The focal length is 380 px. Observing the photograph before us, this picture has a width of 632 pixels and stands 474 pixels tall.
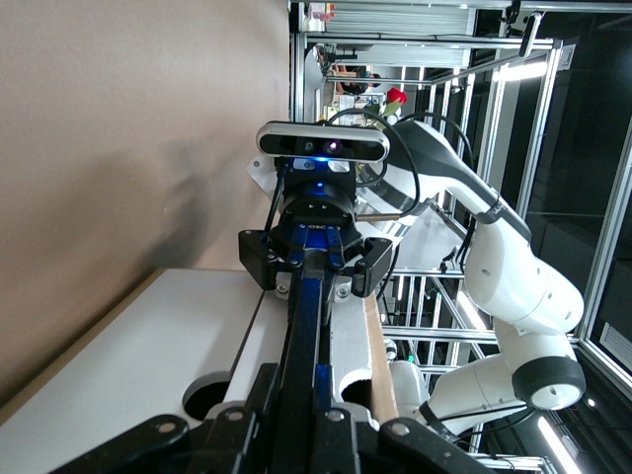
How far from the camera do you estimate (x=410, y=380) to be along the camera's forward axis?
2.658 ft

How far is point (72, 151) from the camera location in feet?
0.806

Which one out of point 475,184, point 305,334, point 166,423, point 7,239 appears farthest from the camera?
point 475,184

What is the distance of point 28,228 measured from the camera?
8.36 inches

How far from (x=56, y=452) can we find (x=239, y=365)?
90 millimetres

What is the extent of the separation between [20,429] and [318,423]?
16.3 centimetres

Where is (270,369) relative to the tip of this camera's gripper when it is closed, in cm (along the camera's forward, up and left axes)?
(-1.2, 1.1, 0.9)

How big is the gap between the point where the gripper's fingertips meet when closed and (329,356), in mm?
55

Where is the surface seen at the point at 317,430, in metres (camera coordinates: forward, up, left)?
(0.111, -0.055, 0.000)

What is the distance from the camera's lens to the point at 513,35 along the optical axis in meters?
1.192

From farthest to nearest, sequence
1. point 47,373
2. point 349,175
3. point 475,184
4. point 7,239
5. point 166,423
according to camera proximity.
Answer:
1. point 475,184
2. point 349,175
3. point 47,373
4. point 7,239
5. point 166,423

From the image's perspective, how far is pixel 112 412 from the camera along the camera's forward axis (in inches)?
7.63

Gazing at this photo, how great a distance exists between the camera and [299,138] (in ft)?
0.974

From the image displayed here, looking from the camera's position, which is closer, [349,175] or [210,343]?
[210,343]

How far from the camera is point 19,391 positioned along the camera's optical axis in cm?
21.1

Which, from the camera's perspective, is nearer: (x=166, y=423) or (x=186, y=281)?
(x=166, y=423)

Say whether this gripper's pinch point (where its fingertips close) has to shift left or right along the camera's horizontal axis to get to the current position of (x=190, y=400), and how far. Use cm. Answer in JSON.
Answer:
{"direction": "left", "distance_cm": 6.1}

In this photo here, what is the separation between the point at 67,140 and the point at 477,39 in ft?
6.162

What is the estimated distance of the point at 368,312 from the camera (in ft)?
0.960

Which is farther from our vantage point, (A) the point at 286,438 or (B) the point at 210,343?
(B) the point at 210,343

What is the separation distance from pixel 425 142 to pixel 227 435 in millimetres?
439

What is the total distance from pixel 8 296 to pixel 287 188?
20.7 cm

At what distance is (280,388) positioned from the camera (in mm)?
142

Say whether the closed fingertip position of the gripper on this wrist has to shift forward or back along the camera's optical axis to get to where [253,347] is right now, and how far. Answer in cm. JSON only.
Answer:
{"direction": "forward", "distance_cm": 6.9}

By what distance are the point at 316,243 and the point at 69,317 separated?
173mm

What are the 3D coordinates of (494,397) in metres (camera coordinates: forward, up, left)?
(0.696, -0.286, -0.321)

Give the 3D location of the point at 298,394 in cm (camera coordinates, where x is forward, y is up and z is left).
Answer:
(13.7, -5.5, 0.7)
